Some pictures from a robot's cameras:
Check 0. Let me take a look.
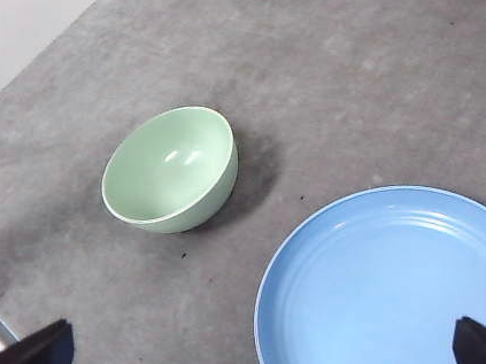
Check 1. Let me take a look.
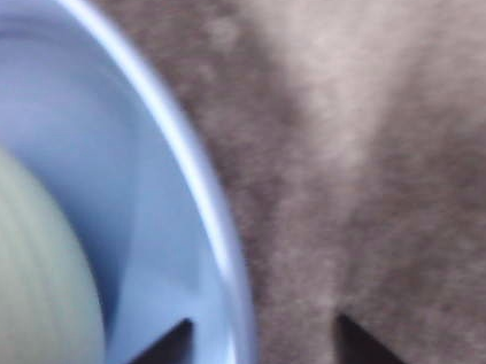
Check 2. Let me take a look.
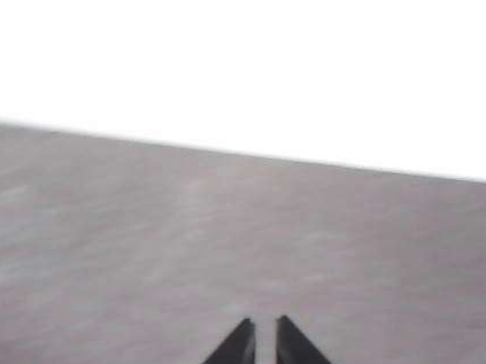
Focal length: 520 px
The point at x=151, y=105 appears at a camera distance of 80.2 cm.
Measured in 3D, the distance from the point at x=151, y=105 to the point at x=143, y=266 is 32.6 cm.
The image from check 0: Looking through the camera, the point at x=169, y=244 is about 49.2 cm away.
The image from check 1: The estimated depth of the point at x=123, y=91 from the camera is 13.2 cm.
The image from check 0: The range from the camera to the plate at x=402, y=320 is 36.1 cm.
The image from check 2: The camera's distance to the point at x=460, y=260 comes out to 57.1 cm.
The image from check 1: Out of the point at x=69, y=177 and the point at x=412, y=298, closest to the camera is the point at x=412, y=298.
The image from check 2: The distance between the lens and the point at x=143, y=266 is 55.1 cm.
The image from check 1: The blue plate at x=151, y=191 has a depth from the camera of 12.7 cm.
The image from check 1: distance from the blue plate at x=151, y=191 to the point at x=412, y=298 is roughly 6.5 cm
